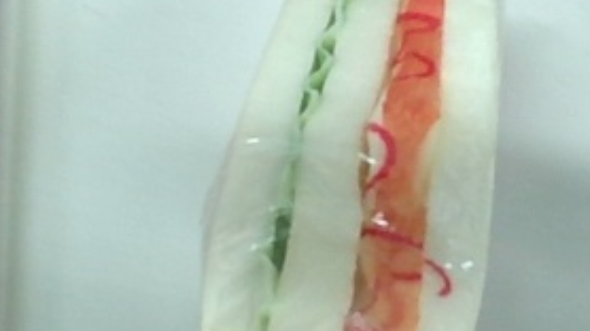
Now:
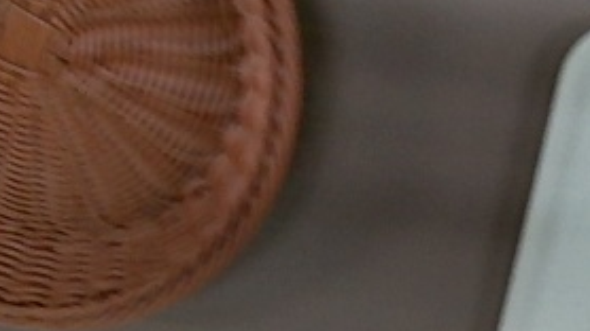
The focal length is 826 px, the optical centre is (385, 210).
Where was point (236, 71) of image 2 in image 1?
out of view
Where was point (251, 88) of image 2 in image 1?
out of view
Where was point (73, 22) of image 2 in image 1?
out of view
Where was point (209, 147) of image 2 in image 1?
out of view
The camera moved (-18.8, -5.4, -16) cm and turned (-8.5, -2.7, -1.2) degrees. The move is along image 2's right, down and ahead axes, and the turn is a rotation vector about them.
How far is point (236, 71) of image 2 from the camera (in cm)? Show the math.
Match in image 1: out of view, so can't triangulate
Depth ≈ 41.4 cm
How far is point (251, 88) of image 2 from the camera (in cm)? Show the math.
Match in image 1: out of view, so can't triangulate
Depth ≈ 40.0 cm
